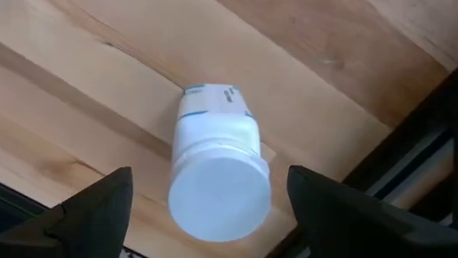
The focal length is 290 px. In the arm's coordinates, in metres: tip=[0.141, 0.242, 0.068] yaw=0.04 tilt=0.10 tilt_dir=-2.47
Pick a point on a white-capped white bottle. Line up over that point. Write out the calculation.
White-capped white bottle: at (218, 177)
Where the gripper would land: (214, 177)
Offset right in the picture ≈ 0.001 m
Offset up in the picture ≈ 0.004 m
Picture right, in the arm's axes = (cos(yaw), sin(yaw)) = (cos(0.04), sin(0.04)) = (0.999, 0.040)
Picture up, in the arm's axes = (-sin(yaw), cos(yaw)) = (-0.040, 0.999)
Move = offset right · picture right + offset up · picture up = 0.001 · (0.999, 0.040) + 0.004 · (-0.040, 0.999) = (0.001, 0.004) m
Target = tip + move = (0.141, 0.242) + (0.001, 0.004) = (0.142, 0.246) m
Length of the move = √(0.001² + 0.004²) = 0.004 m
Already lined up (within 0.02 m)? 0.004 < 0.02, so yes
